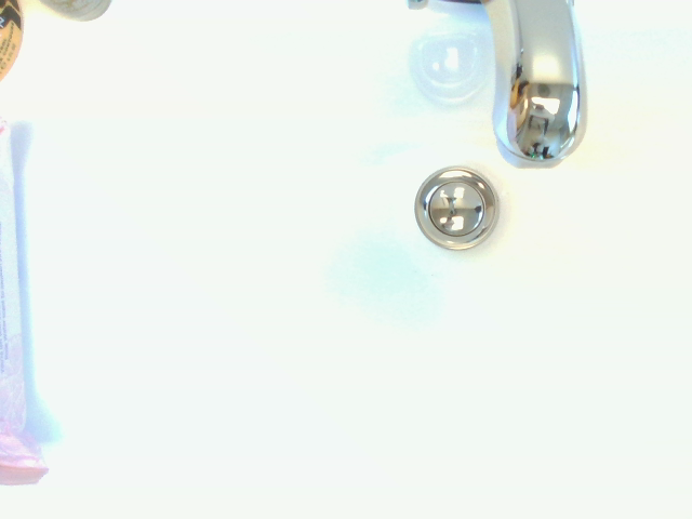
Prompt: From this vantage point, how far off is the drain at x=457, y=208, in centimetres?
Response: Approx. 51.3 cm

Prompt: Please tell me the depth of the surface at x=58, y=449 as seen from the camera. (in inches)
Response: Approx. 20.5 in

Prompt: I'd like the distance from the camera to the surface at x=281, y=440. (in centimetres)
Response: Approx. 51.2 cm

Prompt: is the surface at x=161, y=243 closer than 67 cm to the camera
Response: Yep

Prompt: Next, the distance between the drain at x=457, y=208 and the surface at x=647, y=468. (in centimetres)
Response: Approx. 24.0 cm

